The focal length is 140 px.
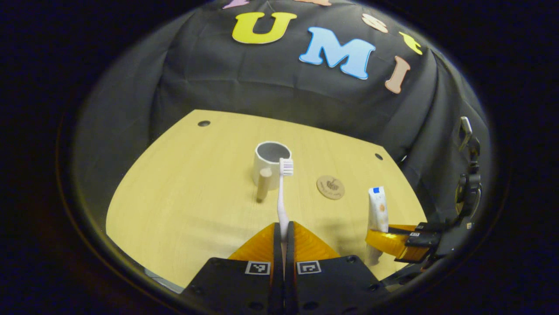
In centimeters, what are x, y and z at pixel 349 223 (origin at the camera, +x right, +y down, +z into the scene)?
(18.4, 18.5, 30.6)

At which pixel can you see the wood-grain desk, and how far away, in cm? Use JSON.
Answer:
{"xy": [183, 205], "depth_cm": 24.4}

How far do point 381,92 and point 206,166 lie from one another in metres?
0.922

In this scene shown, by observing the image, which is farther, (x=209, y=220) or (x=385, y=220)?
(x=209, y=220)

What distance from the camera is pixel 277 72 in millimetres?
541

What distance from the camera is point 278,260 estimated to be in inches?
2.68

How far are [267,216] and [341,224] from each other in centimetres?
19.1

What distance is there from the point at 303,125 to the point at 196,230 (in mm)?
688

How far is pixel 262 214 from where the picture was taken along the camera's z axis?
28.8cm

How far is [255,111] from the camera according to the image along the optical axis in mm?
705

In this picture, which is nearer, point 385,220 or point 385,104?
point 385,220

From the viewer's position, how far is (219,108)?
0.690 m

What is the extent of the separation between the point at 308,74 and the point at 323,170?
51.5 cm

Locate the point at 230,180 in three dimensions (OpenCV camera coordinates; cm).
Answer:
(-12.9, 5.3, 34.2)

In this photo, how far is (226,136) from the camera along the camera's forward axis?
49.2 cm

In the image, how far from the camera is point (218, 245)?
20.4 centimetres

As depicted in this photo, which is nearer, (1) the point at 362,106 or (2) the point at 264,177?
(2) the point at 264,177

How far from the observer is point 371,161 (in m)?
0.577
